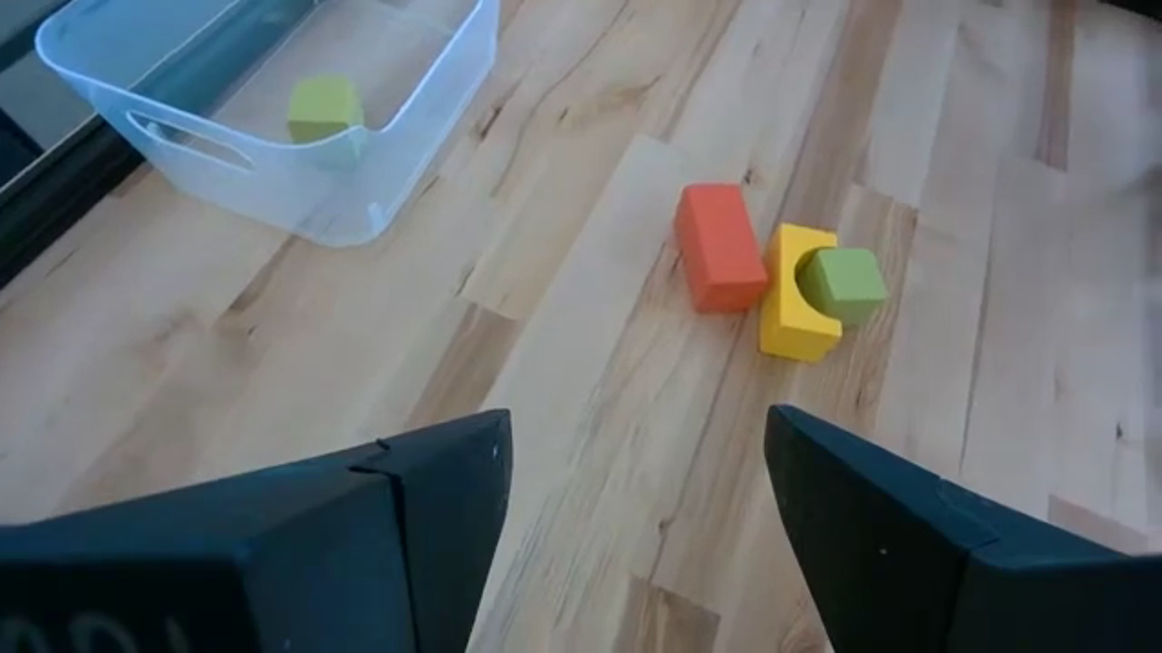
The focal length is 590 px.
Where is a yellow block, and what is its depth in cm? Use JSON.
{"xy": [801, 334], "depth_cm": 27.8}
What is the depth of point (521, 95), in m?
0.363
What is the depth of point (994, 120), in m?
0.396
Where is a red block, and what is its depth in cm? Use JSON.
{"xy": [712, 224], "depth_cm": 29.6}
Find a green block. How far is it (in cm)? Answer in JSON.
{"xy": [841, 280], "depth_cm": 28.7}
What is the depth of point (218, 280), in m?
0.287
